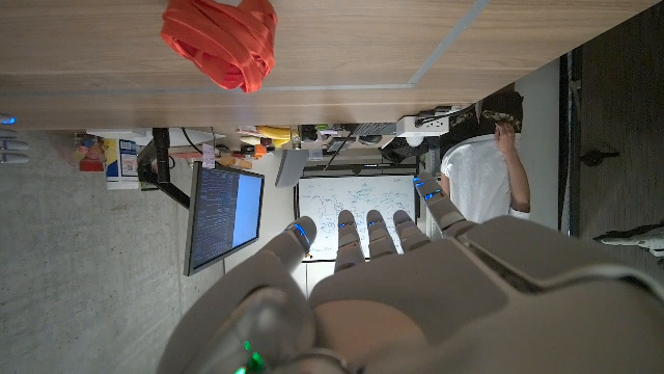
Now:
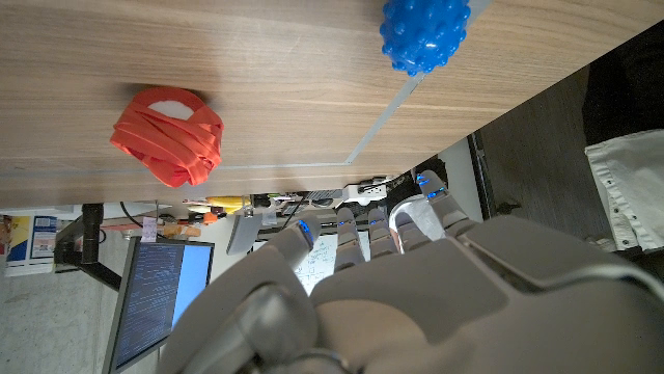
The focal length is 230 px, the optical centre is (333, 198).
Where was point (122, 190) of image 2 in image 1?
[182, 114]
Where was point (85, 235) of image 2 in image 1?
[158, 157]
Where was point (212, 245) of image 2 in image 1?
[262, 177]
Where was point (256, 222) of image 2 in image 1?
[302, 158]
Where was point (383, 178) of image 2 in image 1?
[448, 108]
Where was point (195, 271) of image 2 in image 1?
[249, 199]
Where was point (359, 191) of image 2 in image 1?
[417, 124]
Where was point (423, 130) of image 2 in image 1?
[526, 31]
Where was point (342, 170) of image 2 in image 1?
[402, 96]
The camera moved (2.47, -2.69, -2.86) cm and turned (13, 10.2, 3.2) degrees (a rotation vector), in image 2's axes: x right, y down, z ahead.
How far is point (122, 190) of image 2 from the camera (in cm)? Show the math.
Match in image 1: (182, 114)
Lens distortion: small, but non-square pixels can throw off triangulation
Depth ≈ 57.7 cm
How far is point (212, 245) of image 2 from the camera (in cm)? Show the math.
Match in image 1: (262, 177)
Lens distortion: small
Corrected for the turn = (262, 177) rotated by (-13, -10.2, -3.2) degrees = (213, 236)
Shift in y = 236 - 245 = -9 px, too small to triangulate
Depth ≈ 128.4 cm
